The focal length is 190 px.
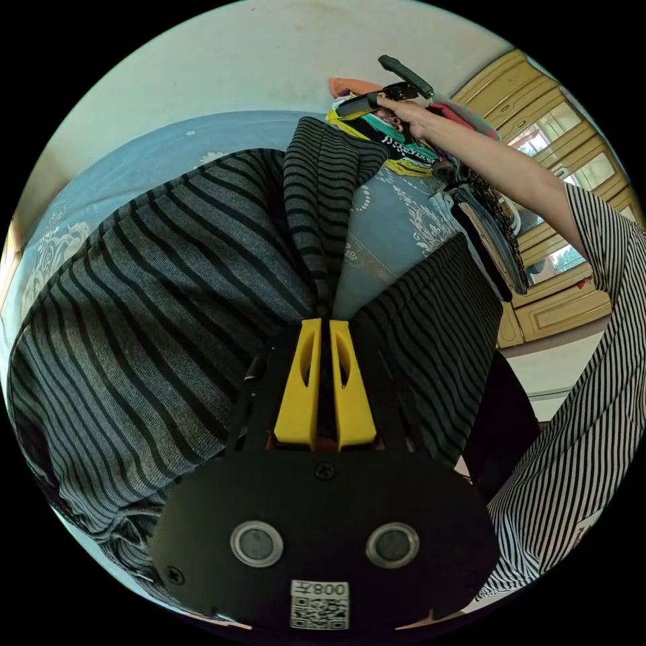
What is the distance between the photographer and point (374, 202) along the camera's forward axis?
1.189 ft

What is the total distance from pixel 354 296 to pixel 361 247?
99 mm

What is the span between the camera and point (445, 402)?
0.256 m

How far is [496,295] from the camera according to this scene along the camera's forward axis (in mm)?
497

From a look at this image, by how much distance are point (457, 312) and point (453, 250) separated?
21.4cm

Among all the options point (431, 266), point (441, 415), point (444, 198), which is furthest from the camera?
point (444, 198)

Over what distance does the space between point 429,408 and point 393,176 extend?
0.643 metres

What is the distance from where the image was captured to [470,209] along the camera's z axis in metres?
0.444

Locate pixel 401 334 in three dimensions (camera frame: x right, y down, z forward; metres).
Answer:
(0.106, 0.008, 0.255)

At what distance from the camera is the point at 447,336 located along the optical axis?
0.989 ft

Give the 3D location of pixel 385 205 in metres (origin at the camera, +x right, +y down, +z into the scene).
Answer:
(0.140, -0.287, 0.379)

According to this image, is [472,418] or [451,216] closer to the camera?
[472,418]

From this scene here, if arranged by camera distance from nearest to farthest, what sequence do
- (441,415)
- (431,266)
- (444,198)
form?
(441,415) < (431,266) < (444,198)

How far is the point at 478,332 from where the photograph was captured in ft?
1.193

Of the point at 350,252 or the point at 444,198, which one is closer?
the point at 350,252

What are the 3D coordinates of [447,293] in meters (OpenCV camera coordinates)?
(0.254, -0.074, 0.346)

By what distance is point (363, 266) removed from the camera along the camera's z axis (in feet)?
0.934

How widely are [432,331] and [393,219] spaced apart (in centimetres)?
26.6

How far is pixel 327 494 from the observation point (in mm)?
42

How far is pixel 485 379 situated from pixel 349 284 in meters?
0.375

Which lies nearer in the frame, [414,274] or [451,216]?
[414,274]

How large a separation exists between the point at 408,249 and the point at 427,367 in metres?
0.243

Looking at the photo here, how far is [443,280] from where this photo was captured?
352 mm
